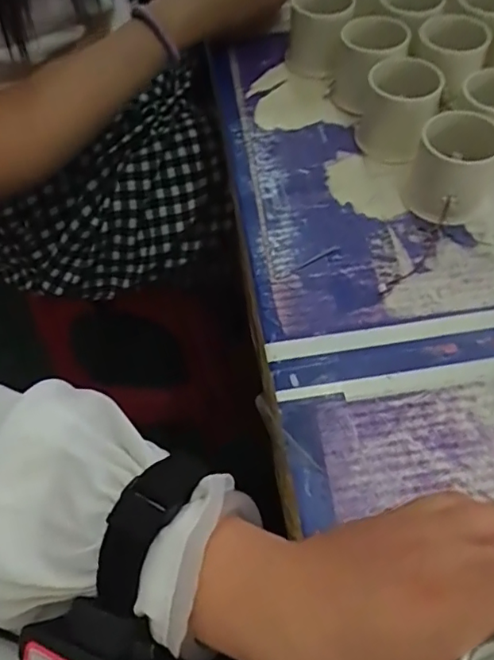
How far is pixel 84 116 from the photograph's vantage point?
1.575ft

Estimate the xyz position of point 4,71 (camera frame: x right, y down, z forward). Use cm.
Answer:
(-20.0, -21.3, 45.7)

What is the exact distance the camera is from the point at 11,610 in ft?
0.80

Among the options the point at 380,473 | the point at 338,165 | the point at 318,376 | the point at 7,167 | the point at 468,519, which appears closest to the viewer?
the point at 468,519

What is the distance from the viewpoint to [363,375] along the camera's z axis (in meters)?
0.31

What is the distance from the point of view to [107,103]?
48.4 cm

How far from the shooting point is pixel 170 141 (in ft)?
1.85

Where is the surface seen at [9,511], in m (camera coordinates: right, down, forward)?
(-0.104, 0.079, 0.240)

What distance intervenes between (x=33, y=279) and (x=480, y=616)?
52.8 cm

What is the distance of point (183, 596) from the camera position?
0.702 ft

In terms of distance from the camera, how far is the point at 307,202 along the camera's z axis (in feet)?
1.25

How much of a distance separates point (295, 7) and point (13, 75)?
0.24 m

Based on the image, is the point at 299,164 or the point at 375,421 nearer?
the point at 375,421

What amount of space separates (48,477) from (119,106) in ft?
1.23

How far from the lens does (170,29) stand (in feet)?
1.37

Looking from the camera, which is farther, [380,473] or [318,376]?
[318,376]

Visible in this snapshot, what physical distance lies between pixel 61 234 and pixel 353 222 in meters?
0.32

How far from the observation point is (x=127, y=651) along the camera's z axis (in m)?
0.22

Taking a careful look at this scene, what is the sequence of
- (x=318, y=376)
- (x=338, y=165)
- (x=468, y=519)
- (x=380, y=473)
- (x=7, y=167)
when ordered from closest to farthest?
(x=468, y=519), (x=380, y=473), (x=318, y=376), (x=338, y=165), (x=7, y=167)

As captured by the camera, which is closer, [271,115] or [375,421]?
[375,421]

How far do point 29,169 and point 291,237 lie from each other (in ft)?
1.03

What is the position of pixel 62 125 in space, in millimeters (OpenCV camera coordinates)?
(-159, -176, 476)

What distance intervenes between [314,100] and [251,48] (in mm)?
82
